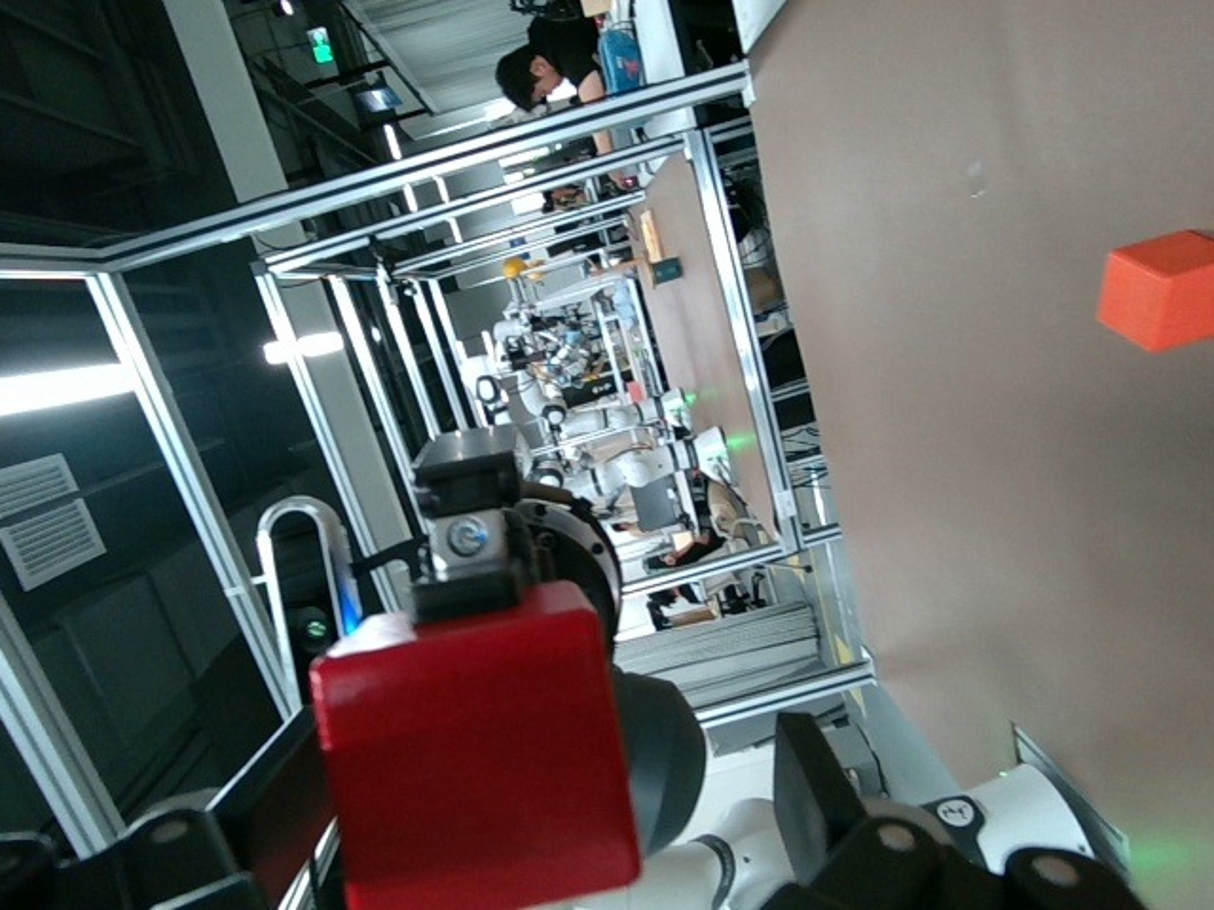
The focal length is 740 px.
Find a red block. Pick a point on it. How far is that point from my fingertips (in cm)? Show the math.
Where the fingertips would meet: at (563, 725), depth ~ 16.4 cm
Red block: at (469, 730), depth ~ 12.4 cm
Ahead = object depth - fingertip depth = 12.4 - 16.4 = -4.0 cm
Right of the fingertips ~ -1.3 cm
Down from the fingertips ~ -1.3 cm
Distance = sqrt(ahead**2 + right**2 + down**2) = sqrt((-4.0)**2 + (-1.3)**2 + (-1.3)**2) = 4.4 cm
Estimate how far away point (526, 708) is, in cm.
12.5
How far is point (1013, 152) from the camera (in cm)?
59.3
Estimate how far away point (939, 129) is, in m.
0.694
